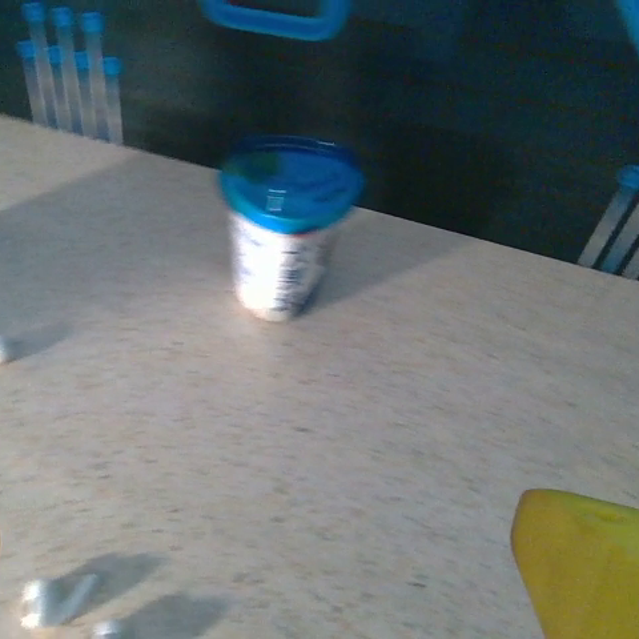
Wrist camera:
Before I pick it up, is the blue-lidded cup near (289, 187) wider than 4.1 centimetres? Yes.
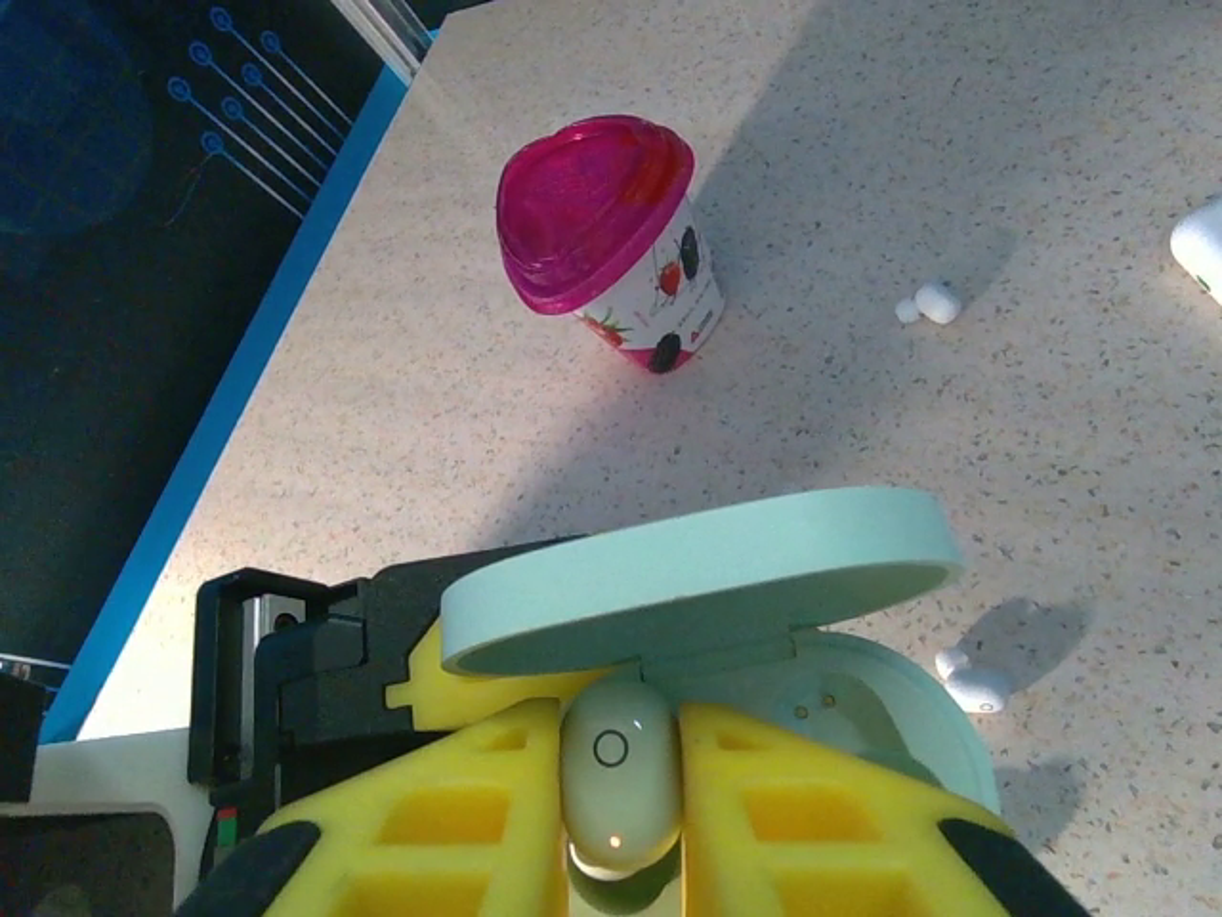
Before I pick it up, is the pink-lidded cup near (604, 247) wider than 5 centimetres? Yes.
